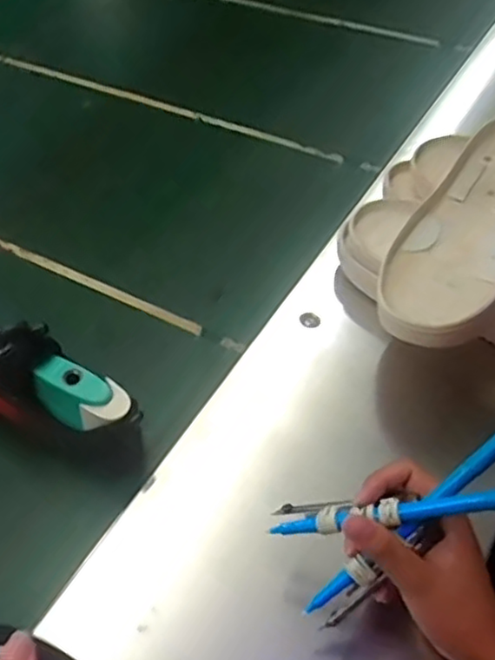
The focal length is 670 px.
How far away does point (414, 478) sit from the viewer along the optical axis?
411 mm

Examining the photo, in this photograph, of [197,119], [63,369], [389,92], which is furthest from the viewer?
[389,92]

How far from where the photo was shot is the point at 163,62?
1102mm

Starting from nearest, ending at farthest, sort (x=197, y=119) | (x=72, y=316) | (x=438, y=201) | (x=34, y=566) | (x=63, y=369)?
(x=63, y=369) < (x=34, y=566) < (x=438, y=201) < (x=72, y=316) < (x=197, y=119)

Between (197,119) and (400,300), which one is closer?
(400,300)

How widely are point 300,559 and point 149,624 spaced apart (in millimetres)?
131

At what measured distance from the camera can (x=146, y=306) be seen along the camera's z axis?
0.655m

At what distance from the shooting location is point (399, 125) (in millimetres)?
1082

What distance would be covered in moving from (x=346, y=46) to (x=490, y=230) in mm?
555

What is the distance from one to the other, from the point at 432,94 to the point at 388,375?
57.2 centimetres

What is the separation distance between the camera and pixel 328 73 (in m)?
1.056

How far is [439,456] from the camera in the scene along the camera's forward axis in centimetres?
62.1

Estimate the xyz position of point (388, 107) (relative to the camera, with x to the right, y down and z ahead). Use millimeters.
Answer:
(211, -335, 1069)

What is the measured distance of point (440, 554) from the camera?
39.2 centimetres

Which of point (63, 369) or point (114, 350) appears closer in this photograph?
point (63, 369)

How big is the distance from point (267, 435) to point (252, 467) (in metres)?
0.030

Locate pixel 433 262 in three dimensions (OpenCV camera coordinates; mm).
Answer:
(148, -52, 558)

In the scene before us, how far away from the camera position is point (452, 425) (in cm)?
61.3

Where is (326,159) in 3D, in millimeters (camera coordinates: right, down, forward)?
(91, -197, 812)

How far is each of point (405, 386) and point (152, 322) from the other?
9.59 inches

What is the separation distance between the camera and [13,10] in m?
1.015

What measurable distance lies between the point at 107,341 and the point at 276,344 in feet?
0.535
